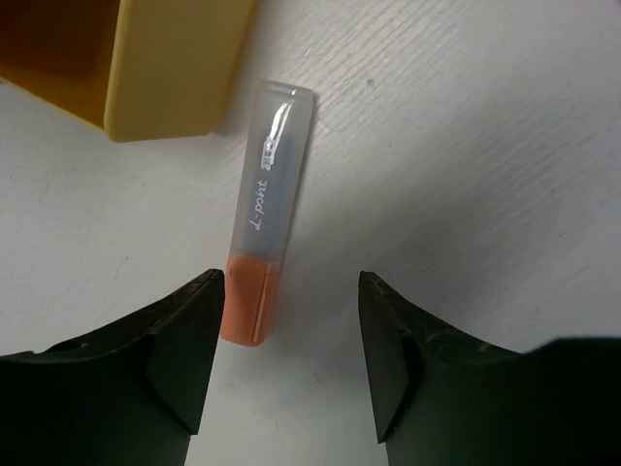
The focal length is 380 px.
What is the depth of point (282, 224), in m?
0.162
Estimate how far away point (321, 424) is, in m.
0.197
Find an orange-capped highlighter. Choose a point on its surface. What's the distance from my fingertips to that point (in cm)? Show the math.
Where the fingertips would meet: at (289, 279), depth ≈ 14.9 cm
Orange-capped highlighter: at (283, 106), depth ≈ 14.9 cm
Ahead = object depth - fingertip depth = 14.9 - 14.9 = 0.0 cm
Right of the fingertips ≈ -0.2 cm
Down from the fingertips ≈ -6.8 cm
Distance = sqrt(ahead^2 + right^2 + down^2) = sqrt(0.0^2 + (-0.2)^2 + (-6.8)^2) = 6.8 cm
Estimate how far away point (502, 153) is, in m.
0.147
